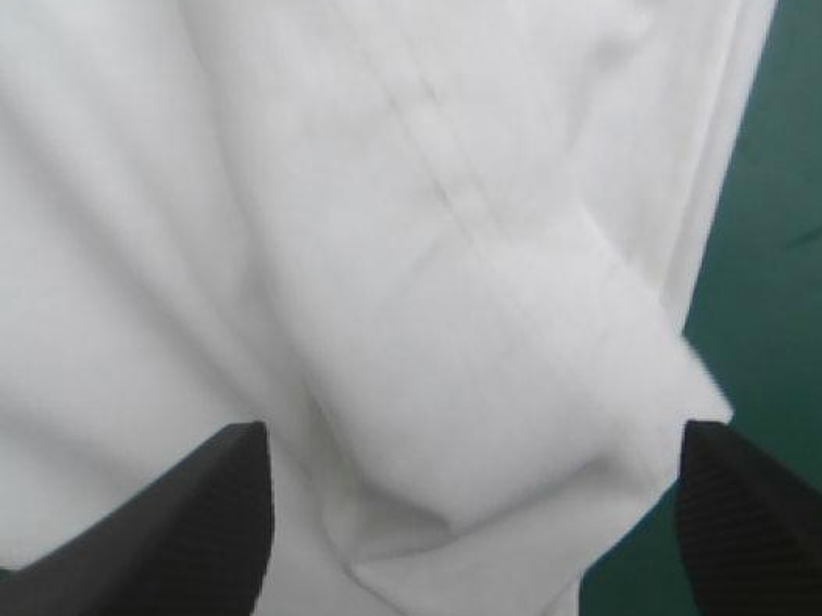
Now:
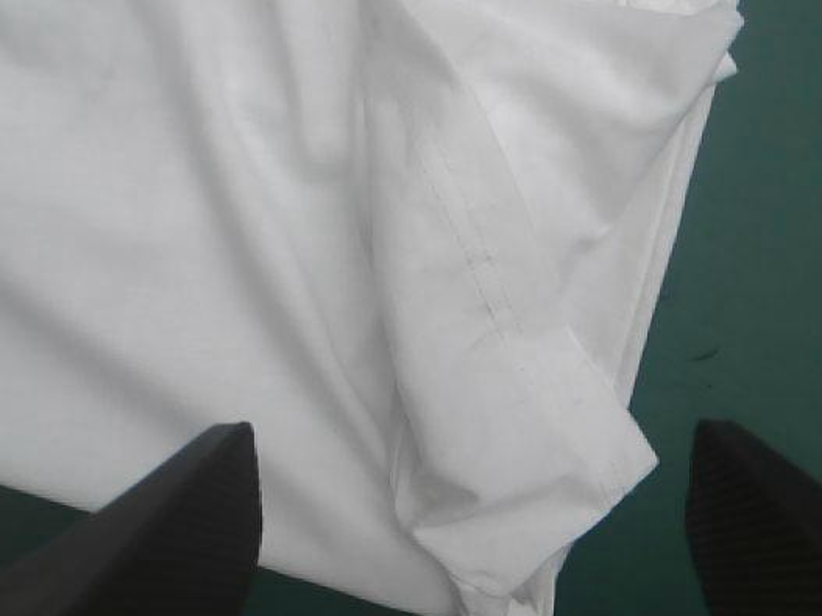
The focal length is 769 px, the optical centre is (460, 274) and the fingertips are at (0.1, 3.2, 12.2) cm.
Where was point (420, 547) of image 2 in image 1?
[367, 588]
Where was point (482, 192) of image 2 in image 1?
out of view
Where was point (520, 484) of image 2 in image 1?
[516, 488]
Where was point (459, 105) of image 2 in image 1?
out of view
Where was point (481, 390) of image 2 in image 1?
[438, 340]
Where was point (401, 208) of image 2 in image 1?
out of view
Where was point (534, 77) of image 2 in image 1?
out of view
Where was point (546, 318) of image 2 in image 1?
[546, 200]
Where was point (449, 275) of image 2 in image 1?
[359, 133]
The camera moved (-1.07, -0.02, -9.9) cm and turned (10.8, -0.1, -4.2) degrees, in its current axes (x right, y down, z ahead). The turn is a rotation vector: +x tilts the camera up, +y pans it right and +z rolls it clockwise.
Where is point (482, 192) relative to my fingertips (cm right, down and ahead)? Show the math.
In image 1: out of view, so can't triangulate
Depth ≈ 21.6 cm
Right of the camera = (x − centre x) × depth ÷ focal length = (482 − 460) × 21.6 ÷ 769 = 0.6 cm
Down from the camera = (y − centre y) × depth ÷ focal length = (192 − 274) × 21.6 ÷ 769 = -2.3 cm
From the fingertips = (right, down, depth) − fingertips = (0.6, -2.3, 21.6) − (0.1, 3.2, 12.2) = (0.5, -5.5, 9.4) cm
Between the fingers? no
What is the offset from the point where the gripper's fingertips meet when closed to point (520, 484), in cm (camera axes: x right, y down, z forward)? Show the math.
In image 1: (516, 488)
Lens distortion: small
Without the rotation = (516, 488) rotated by (-10.8, 0.1, 4.2) degrees = (499, 659)
Parallax in y = 659 − 484 = 175 px
Pixels from centre = 659 − 274 = 385 px
Depth = (focal length × move down − pixels from centre × move ahead) ÷ parallax = (769 × (-0.02) − 385 × (-9.9)) ÷ 175 = (-15.38 − (-3811.5)) ÷ 175 = 3796.12 ÷ 175 = 21.7 cm
Right of the camera = (x − centre x) × depth ÷ focal length = (520 − 460) × 21.7 ÷ 769 = 1.7 cm
Down from the camera = (y − centre y) × depth ÷ focal length = (484 − 274) × 21.7 ÷ 769 = 5.9 cm
From the fingertips = (right, down, depth) − fingertips = (1.7, 5.9, 21.7) − (0.1, 3.2, 12.2) = (1.6, 2.7, 9.5) cm
Between the fingers? no
